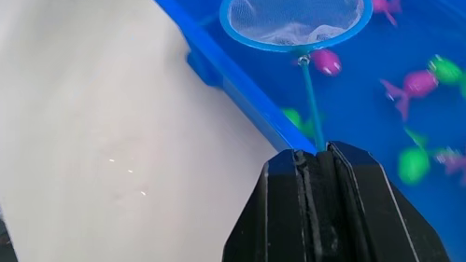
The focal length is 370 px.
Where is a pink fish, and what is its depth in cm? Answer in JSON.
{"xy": [420, 83], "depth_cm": 25.4}
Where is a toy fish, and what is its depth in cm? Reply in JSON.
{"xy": [449, 75], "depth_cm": 26.0}
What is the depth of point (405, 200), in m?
0.067
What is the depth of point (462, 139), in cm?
24.4
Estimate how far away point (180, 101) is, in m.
0.304
